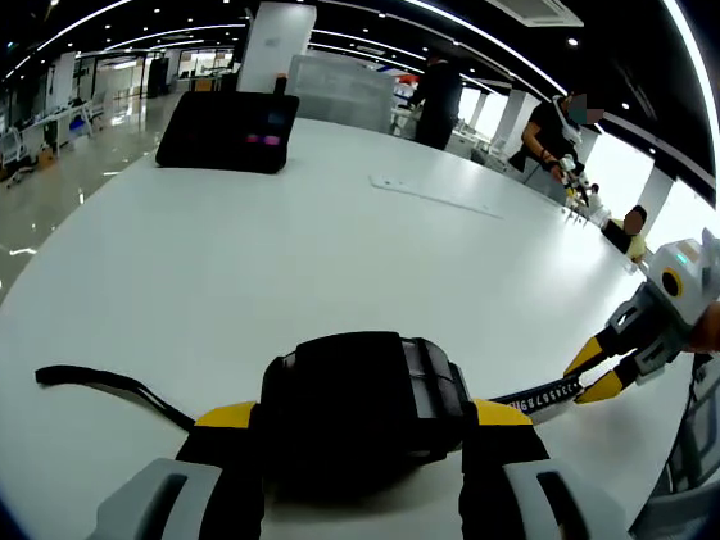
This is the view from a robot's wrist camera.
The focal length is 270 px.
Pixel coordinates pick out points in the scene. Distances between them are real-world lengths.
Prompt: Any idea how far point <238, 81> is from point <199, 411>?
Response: 487.1 centimetres

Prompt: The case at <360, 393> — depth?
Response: 7.5 centimetres

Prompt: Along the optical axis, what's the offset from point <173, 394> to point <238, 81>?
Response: 317.2 centimetres

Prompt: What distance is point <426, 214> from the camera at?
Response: 41.8 centimetres

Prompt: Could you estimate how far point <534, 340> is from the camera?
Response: 24.3 centimetres

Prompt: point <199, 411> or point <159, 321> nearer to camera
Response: point <199, 411>

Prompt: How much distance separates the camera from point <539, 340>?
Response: 24.5 centimetres

